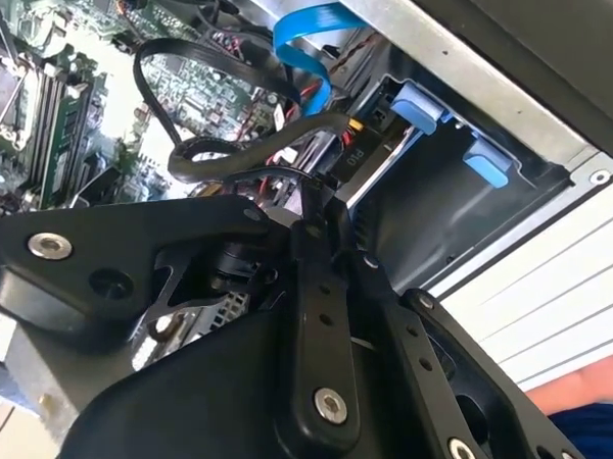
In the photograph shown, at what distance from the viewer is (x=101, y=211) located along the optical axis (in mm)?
88

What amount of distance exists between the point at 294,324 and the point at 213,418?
0.024m

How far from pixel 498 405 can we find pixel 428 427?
0.106 ft

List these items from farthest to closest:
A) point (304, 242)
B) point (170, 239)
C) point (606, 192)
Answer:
1. point (606, 192)
2. point (304, 242)
3. point (170, 239)

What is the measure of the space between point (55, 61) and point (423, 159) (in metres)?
0.279

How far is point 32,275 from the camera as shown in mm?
67

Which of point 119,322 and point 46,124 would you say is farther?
point 46,124

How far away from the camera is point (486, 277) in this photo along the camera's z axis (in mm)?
366

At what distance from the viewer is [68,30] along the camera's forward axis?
11.17 inches

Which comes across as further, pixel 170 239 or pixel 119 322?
pixel 170 239

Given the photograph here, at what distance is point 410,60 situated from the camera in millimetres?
130

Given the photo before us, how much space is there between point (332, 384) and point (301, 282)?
2.8 cm

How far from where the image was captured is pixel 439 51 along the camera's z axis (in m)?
0.109

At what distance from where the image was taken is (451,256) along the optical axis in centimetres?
16.8

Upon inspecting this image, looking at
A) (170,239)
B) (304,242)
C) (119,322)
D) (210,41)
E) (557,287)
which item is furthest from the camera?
(557,287)

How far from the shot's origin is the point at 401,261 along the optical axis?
0.208 m

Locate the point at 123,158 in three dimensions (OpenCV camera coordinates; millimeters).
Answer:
(-156, -61, 341)

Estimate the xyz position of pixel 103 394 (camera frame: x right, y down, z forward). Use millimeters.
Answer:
(-31, 25, 62)

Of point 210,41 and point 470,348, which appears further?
point 210,41

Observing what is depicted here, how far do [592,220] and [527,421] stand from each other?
0.287 m

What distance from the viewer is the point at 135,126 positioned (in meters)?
0.321

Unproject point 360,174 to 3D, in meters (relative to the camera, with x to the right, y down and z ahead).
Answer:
(0.020, -0.020, 0.149)

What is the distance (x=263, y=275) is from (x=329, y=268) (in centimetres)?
2.1
